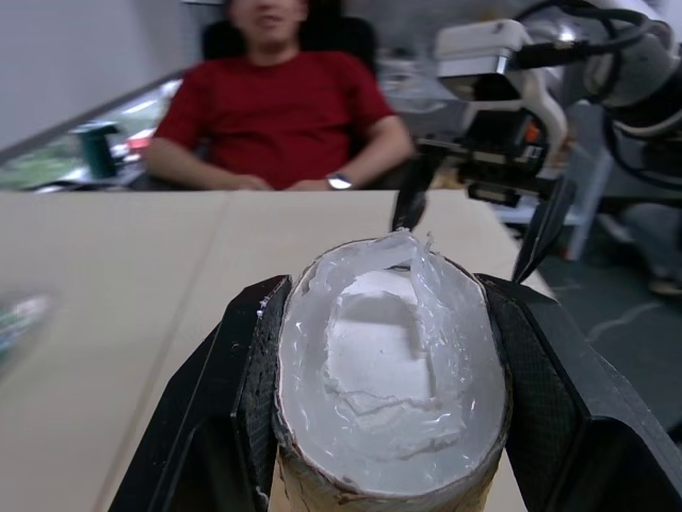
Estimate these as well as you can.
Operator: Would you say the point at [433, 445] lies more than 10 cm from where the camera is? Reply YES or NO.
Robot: NO
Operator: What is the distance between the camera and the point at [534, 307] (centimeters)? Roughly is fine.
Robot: About 7 cm from the camera.
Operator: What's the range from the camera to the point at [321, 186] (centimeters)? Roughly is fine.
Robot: About 91 cm from the camera.
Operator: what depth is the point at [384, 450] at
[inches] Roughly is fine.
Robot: About 3 in from the camera.
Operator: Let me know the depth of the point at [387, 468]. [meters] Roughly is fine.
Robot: 0.07 m, roughly.
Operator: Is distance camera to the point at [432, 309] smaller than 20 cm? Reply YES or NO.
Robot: YES
